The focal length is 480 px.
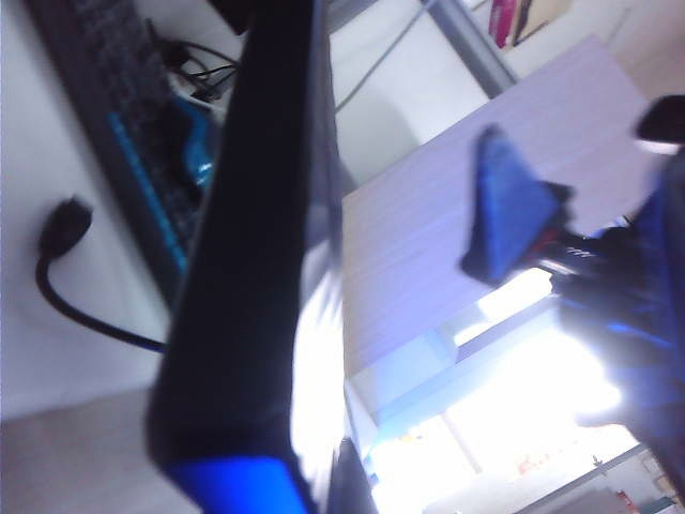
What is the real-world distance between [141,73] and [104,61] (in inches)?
2.10

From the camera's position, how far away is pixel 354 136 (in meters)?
0.745

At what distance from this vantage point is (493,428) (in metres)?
2.456

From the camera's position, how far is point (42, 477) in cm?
21.3

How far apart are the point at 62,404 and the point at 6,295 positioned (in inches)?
1.78

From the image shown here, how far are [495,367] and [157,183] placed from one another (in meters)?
0.534

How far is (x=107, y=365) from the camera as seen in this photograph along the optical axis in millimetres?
206

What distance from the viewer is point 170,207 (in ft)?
0.955

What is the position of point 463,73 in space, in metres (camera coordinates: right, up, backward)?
(0.166, 0.273, -0.721)

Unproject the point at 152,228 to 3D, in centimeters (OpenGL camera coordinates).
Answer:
(-11.1, 1.7, -27.3)

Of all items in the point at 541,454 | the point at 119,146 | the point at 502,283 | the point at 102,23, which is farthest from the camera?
the point at 541,454

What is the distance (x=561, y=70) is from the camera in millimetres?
572

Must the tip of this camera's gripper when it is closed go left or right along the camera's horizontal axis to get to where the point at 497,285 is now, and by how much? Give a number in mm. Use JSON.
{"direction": "right", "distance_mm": 78}

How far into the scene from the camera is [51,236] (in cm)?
21.7

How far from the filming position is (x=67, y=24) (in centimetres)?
29.7

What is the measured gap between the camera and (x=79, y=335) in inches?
7.91

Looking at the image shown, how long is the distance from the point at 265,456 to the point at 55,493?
228 mm

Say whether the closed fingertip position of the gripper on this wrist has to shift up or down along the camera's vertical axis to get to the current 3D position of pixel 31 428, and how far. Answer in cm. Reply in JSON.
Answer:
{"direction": "down", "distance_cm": 4.0}

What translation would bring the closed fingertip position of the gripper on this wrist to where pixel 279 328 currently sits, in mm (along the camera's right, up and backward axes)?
(2, 31, 47)

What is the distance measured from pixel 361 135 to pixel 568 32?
1.129 metres

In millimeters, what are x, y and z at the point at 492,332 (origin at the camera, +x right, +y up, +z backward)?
(198, -104, -681)

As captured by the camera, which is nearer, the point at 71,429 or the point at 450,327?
the point at 71,429

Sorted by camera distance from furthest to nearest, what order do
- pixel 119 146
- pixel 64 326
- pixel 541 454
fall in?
1. pixel 541 454
2. pixel 119 146
3. pixel 64 326

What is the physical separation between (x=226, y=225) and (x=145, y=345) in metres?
0.199

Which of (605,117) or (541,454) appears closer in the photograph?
(605,117)

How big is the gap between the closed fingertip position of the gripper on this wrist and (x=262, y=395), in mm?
57

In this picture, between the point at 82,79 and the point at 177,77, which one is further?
the point at 177,77
